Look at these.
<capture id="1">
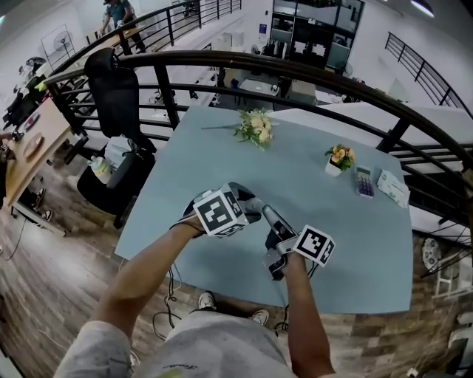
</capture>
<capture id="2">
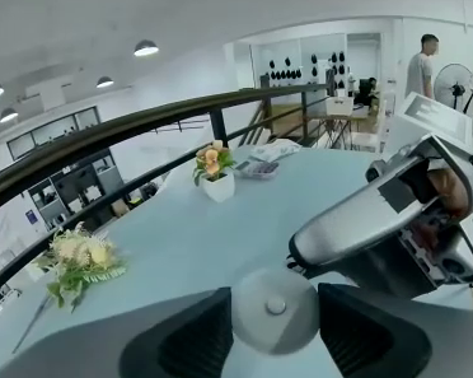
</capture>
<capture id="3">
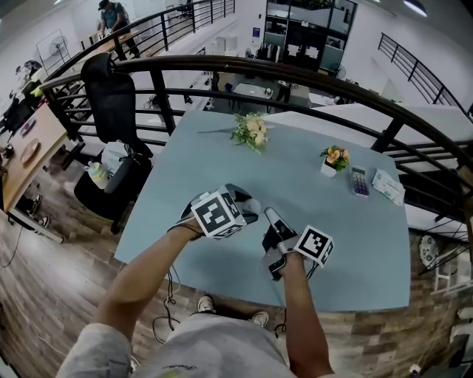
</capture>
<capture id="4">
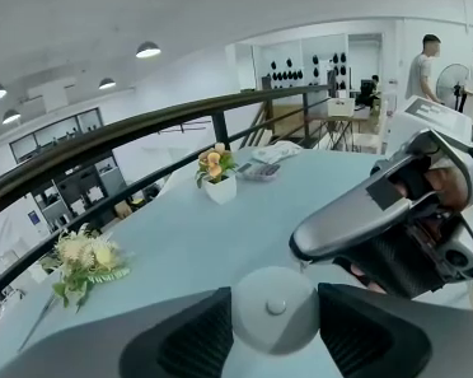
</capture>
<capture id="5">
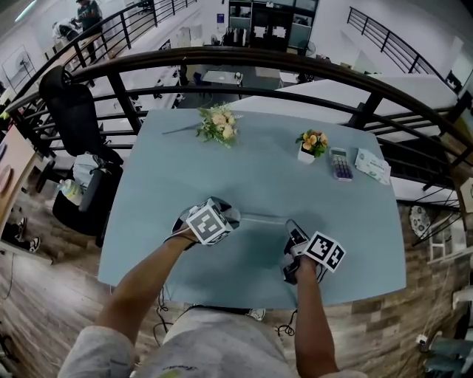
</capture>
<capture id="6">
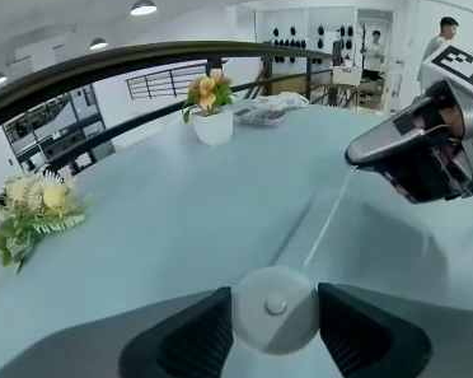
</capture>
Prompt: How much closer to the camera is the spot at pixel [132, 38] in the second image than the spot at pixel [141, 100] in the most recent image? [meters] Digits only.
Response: 1.92

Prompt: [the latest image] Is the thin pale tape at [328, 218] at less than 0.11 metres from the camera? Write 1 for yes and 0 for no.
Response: 0

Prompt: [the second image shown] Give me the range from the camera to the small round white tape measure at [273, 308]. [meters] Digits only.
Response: 0.09

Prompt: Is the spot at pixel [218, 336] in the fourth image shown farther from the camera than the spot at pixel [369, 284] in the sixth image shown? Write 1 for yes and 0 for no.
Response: 0

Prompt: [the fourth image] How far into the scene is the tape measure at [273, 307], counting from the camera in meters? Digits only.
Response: 0.09

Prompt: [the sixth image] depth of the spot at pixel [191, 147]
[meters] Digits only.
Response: 0.42

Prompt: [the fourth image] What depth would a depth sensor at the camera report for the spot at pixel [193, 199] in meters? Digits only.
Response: 0.57

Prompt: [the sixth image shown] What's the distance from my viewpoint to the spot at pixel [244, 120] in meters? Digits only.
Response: 0.50

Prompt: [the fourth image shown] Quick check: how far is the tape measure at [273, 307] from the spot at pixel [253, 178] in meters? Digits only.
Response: 0.52

